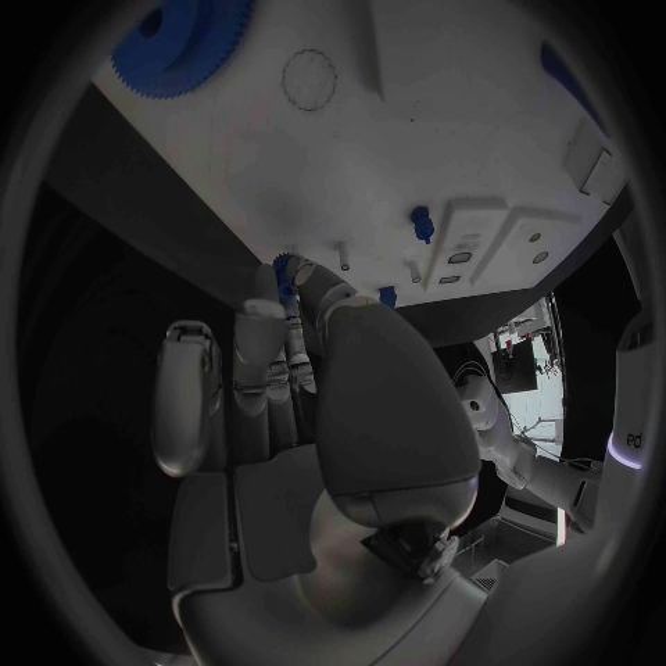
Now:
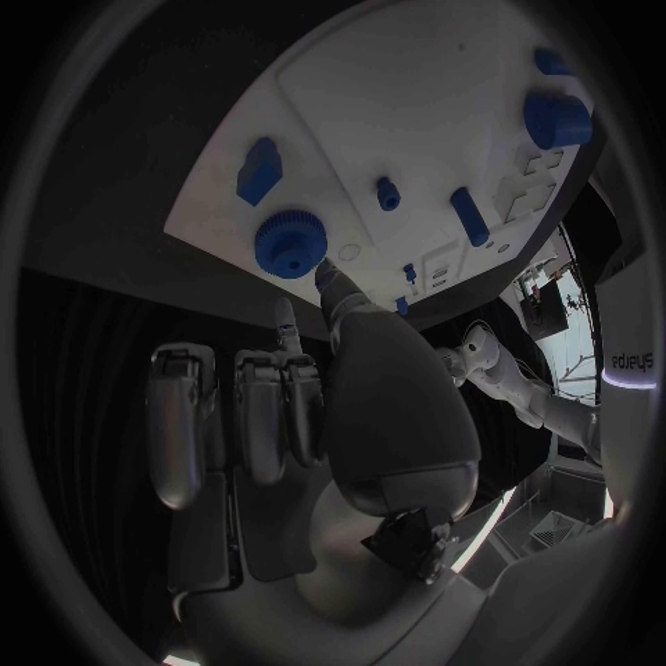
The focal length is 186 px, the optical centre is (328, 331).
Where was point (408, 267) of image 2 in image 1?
[422, 211]
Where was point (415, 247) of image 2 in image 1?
[447, 165]
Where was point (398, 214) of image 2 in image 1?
out of view
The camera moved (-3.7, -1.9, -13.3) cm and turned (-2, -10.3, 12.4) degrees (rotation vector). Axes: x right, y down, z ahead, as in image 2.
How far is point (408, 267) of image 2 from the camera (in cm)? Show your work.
Match in image 1: (422, 211)
Lens distortion: too large to triangulate
Estimated depth ~ 23.2 cm
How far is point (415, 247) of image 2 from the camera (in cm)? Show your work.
Match in image 1: (447, 165)
Lens distortion: too large to triangulate
Estimated depth ~ 20.0 cm
